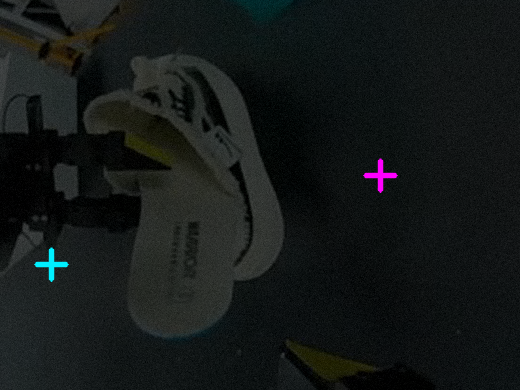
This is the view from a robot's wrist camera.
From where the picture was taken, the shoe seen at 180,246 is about 24.7 centimeters away.
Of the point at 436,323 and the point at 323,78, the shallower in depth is the point at 436,323.
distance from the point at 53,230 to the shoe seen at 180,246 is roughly 11.4 centimeters
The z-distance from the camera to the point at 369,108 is 31.0 centimeters.
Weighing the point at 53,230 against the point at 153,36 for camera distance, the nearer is the point at 53,230.
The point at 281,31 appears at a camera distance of 38.6 centimeters.
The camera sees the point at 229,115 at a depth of 36.1 centimeters.
